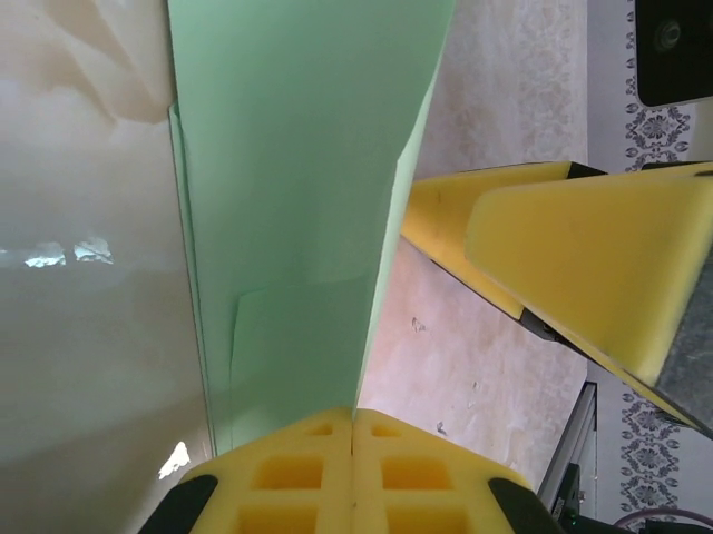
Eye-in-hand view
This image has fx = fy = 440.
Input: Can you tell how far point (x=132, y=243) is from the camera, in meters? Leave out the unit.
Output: 0.083
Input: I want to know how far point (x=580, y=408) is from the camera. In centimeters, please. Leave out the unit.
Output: 56.5
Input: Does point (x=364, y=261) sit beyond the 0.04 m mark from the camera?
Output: yes
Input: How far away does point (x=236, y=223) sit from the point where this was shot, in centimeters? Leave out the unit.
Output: 9.2
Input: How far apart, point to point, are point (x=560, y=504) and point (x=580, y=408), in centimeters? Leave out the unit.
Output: 19.2
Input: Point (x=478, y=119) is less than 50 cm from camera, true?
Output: yes
